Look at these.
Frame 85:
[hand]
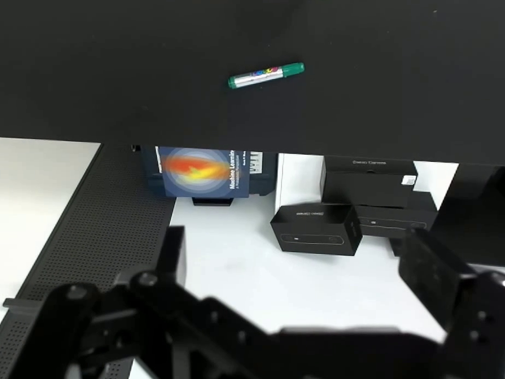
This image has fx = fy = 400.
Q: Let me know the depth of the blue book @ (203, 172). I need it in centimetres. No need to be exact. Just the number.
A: 107
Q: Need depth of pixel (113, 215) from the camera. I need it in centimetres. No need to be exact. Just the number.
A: 113
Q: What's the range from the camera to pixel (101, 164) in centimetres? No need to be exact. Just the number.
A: 130
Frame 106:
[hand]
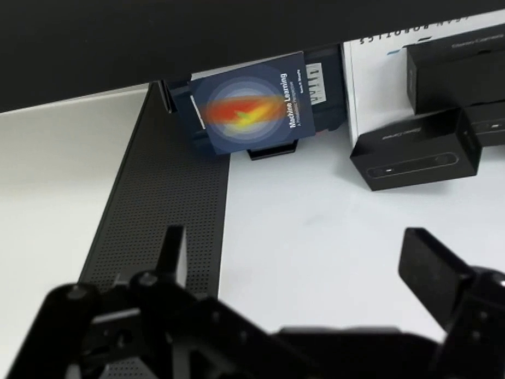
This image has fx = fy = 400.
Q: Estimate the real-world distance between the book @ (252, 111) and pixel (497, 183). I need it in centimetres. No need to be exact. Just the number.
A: 51
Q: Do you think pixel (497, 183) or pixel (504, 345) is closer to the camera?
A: pixel (504, 345)
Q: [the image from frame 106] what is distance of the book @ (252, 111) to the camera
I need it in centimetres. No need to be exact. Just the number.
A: 87
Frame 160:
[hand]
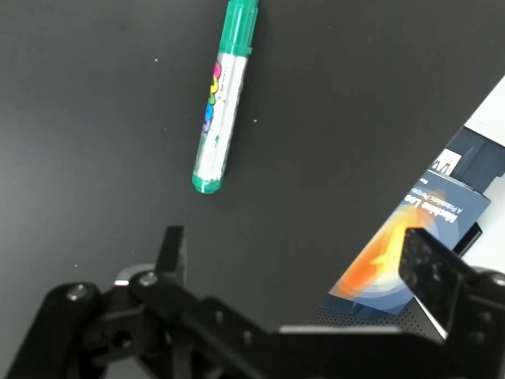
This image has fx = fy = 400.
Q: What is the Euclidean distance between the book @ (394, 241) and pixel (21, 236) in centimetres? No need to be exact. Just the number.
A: 51
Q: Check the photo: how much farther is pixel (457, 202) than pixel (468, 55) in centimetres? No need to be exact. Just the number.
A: 36
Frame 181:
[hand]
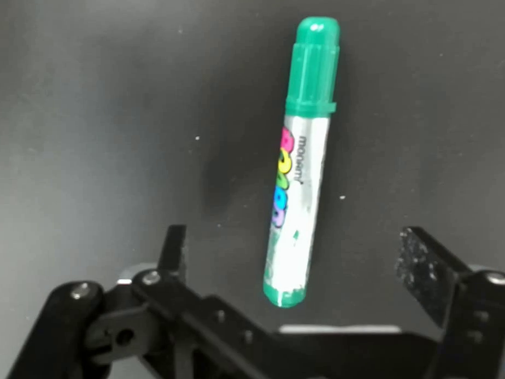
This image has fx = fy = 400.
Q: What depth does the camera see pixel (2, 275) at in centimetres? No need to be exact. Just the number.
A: 18
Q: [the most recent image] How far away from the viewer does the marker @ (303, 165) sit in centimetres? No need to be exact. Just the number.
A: 15
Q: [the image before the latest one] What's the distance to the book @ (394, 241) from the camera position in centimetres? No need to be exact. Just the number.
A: 62
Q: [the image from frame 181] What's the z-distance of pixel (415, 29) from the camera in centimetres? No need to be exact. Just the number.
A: 16
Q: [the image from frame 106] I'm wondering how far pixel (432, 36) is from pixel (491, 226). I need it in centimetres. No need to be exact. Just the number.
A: 37
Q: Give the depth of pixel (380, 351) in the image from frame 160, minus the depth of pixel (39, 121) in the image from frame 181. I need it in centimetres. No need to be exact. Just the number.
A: -6
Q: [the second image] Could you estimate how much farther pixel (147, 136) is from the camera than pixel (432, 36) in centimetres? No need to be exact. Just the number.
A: 43
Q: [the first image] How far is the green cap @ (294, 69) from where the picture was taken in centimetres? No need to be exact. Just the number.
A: 63
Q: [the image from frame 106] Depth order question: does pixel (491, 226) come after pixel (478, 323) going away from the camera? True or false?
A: True
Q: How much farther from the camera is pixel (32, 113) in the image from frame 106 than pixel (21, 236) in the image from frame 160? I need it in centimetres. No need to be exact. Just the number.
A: 114
